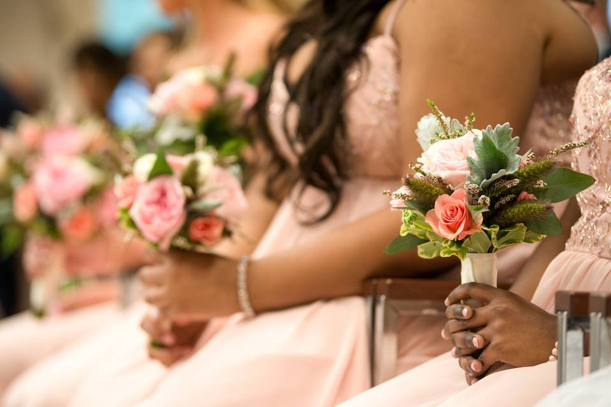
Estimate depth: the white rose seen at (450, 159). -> 1.23 m
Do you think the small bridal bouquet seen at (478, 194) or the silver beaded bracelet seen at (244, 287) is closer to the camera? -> the small bridal bouquet
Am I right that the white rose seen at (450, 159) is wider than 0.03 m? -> yes
